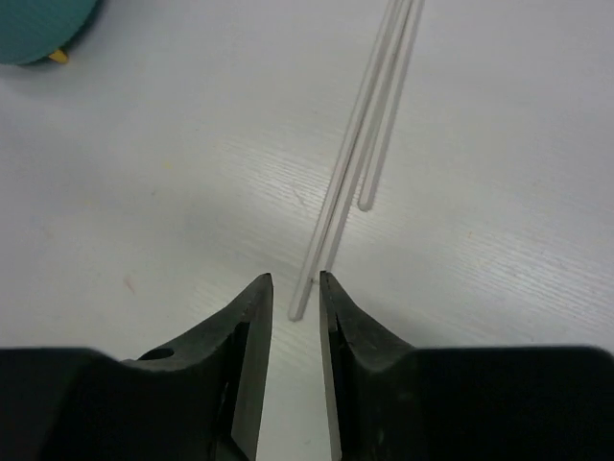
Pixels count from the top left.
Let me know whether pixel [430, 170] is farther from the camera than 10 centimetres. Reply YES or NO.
YES
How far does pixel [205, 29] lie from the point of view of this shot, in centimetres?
The depth is 26.5 centimetres.
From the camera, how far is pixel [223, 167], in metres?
Somewhere near 0.251 metres.
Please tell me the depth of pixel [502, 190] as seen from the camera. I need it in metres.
Depth: 0.212 metres.
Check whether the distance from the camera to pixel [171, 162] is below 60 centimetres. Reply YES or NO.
YES
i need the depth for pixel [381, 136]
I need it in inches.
That's 9.1 inches.
